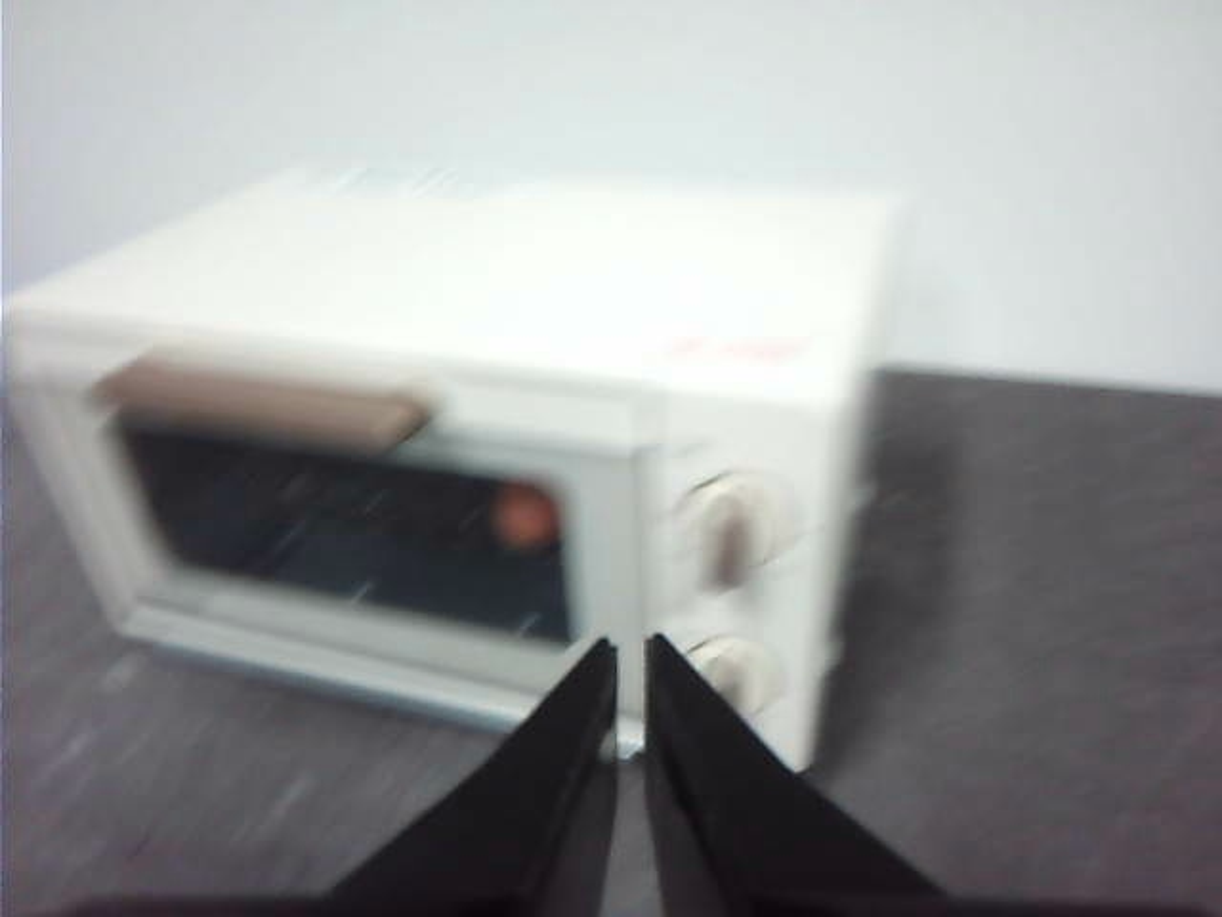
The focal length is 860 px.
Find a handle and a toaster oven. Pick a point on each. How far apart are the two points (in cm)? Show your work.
Handle: at (193, 396), depth ~ 31.8 cm
Toaster oven: at (379, 434), depth ~ 29.6 cm
Difference across the image ~ 7.5 cm
Depth difference = 31.8 - 29.6 = 2.2 cm
Total distance = sqrt(difference across the image**2 + depth difference**2) = sqrt(7.5**2 + 2.2**2) = 7.8 cm
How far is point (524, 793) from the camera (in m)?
0.080
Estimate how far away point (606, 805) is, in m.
0.104
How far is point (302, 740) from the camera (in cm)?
42.0
